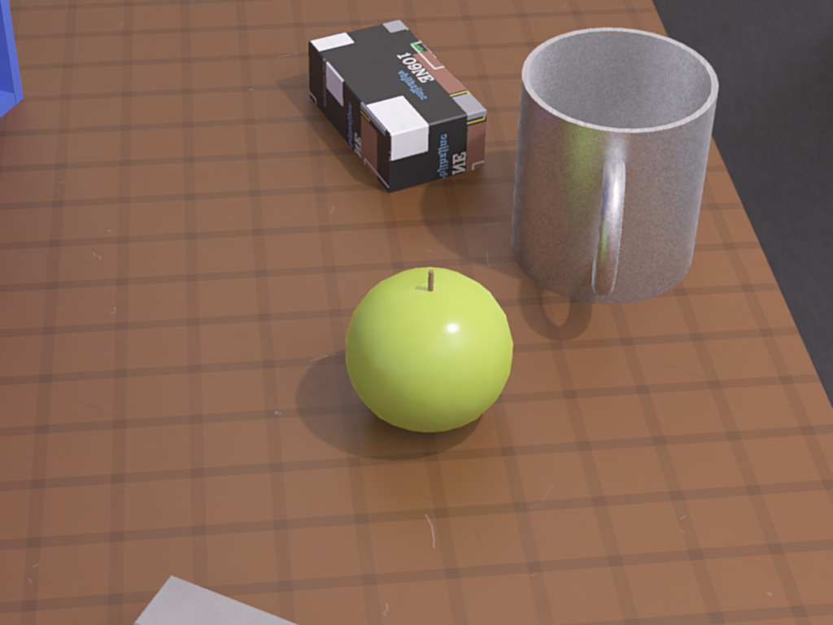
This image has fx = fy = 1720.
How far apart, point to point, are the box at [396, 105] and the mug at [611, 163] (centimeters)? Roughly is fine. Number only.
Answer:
16
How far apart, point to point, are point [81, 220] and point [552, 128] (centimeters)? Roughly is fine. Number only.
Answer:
25
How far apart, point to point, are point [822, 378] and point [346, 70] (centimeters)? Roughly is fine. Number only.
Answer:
125
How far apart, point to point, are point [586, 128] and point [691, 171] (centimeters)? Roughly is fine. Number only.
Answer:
6
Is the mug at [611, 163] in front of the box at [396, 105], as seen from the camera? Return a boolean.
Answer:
True
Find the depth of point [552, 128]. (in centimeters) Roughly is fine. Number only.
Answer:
79
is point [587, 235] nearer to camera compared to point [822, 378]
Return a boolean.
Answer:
True
